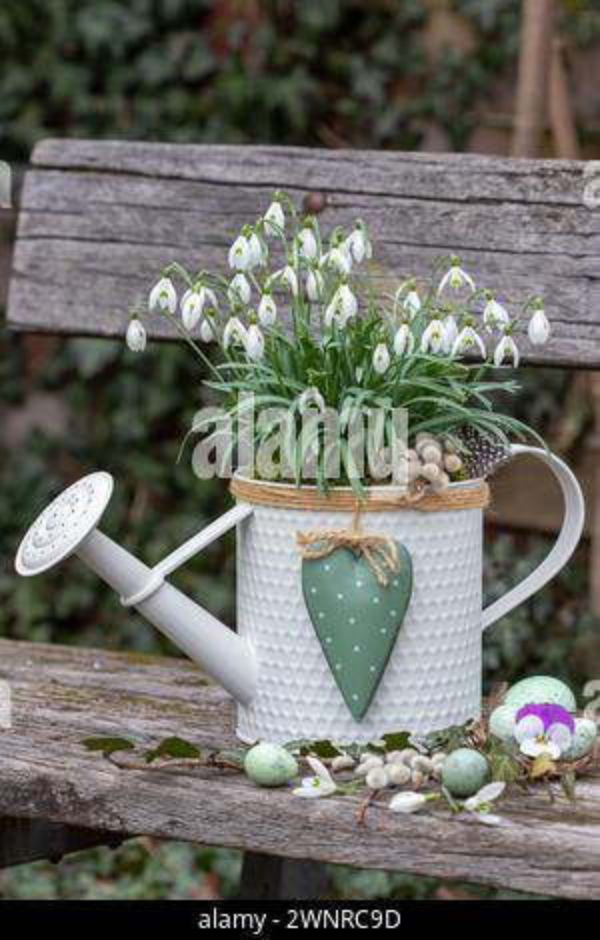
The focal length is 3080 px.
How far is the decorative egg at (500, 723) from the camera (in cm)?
188.6
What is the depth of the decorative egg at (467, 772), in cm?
180.7
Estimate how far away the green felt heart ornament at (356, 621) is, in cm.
186.5
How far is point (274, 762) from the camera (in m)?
1.828
